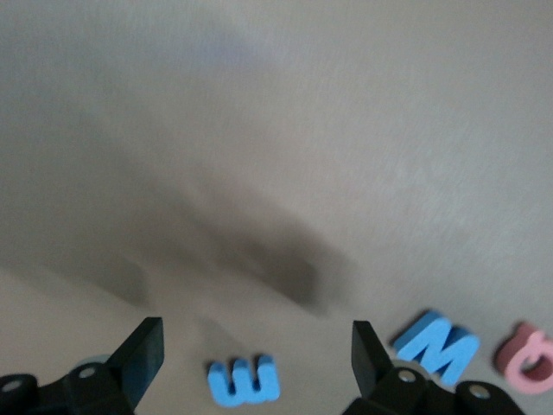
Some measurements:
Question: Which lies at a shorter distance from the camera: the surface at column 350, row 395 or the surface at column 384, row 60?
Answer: The surface at column 384, row 60, by the look of it.

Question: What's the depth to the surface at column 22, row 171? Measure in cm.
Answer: I'd say 16 cm.

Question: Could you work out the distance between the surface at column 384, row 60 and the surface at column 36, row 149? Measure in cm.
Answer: About 16 cm.

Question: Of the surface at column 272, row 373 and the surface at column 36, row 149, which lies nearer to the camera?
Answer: The surface at column 36, row 149 sits closer.

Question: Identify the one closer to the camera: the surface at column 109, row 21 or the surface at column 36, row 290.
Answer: The surface at column 109, row 21 is closer to the camera.

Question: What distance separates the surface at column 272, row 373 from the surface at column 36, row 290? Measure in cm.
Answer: My estimate is 13 cm.

